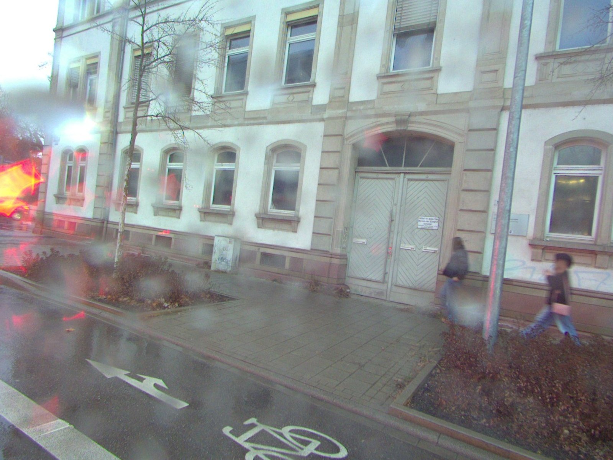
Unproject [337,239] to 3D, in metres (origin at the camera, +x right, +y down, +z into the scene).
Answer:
(0.80, 0.23, 9.93)

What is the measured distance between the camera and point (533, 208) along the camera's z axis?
7.81 meters

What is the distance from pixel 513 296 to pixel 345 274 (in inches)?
155

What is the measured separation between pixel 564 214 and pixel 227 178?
28.9ft

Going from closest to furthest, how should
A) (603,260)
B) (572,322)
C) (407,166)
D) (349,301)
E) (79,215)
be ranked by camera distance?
(572,322) → (603,260) → (349,301) → (407,166) → (79,215)

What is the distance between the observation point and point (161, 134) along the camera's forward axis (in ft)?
45.2

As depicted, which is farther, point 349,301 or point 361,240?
point 361,240

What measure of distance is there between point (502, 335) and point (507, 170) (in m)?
4.25

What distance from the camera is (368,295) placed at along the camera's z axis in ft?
32.3

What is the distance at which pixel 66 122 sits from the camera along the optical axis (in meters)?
16.9

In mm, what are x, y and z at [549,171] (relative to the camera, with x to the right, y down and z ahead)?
(4853, -1112, 7749)

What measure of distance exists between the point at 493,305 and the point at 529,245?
4.52 feet

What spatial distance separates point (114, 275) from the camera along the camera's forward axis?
7.28 metres

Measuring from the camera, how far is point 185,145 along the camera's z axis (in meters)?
13.1

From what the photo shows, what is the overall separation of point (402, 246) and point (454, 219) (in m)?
1.47

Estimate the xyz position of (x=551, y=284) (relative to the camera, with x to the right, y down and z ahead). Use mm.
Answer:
(4018, 860, 6302)

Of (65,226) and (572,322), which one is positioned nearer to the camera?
(572,322)

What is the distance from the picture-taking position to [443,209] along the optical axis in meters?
9.10

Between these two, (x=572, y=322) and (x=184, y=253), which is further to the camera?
(x=184, y=253)

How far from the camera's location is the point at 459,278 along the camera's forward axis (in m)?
7.38

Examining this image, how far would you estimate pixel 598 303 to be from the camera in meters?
7.13

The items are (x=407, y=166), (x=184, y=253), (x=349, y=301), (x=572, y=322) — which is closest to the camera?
(x=572, y=322)

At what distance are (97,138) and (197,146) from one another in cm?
577
